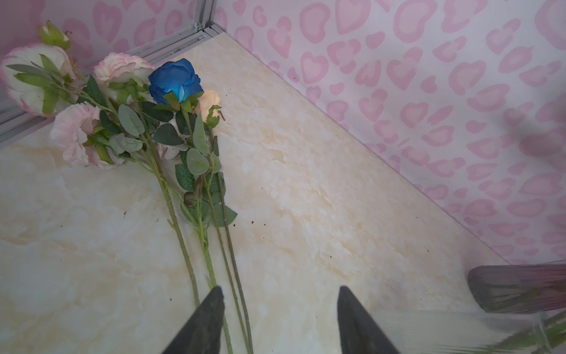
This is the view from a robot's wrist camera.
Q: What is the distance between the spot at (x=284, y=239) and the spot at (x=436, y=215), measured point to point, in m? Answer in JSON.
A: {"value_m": 0.498}
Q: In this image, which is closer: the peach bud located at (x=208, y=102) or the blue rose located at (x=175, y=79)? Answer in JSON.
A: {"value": "blue rose"}
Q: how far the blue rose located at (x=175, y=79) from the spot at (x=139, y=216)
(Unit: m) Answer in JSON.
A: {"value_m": 0.166}
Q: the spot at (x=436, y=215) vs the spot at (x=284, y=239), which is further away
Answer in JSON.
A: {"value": "spot at (x=436, y=215)"}
